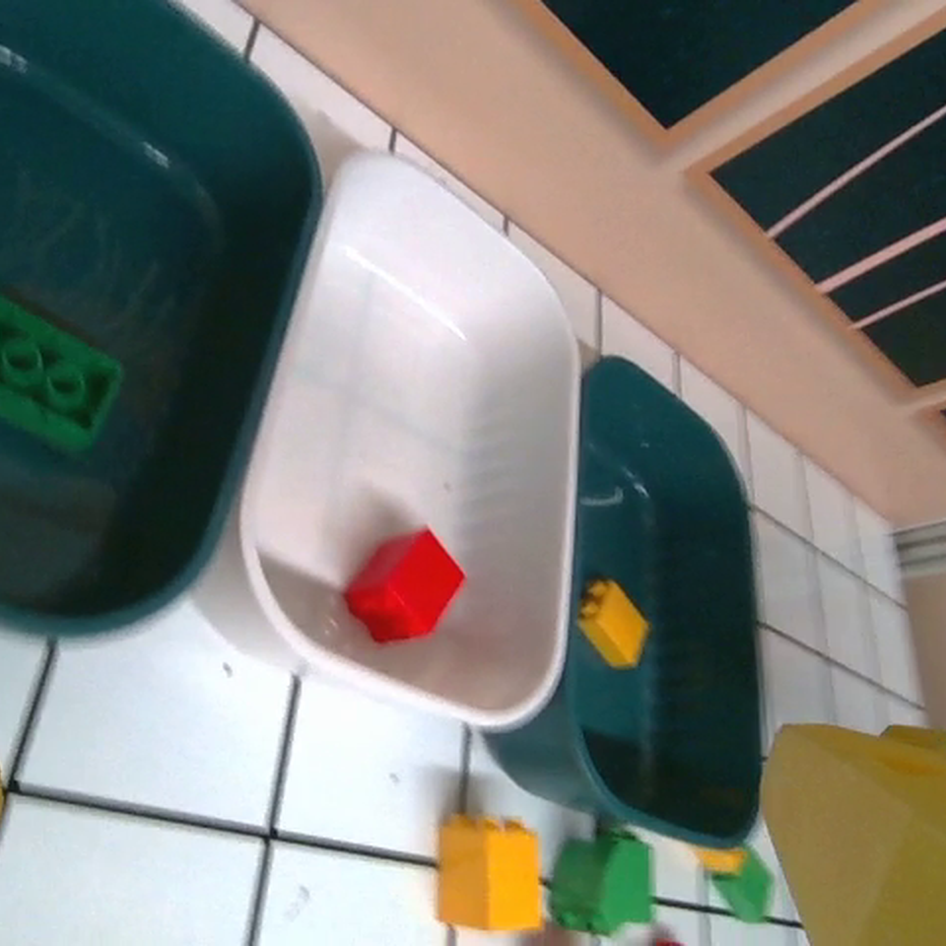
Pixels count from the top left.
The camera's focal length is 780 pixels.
Which side of the frame, right or left, would you cut away to lose the red brick located at (405, 586) while keeping the green brick located at (10, 359)?
Answer: Right.
Using screen coordinates where y increases downward, is the dy needed to move a cursor from the green brick located at (10, 359) to the red brick located at (405, 586) positive or negative?
Answer: Positive.
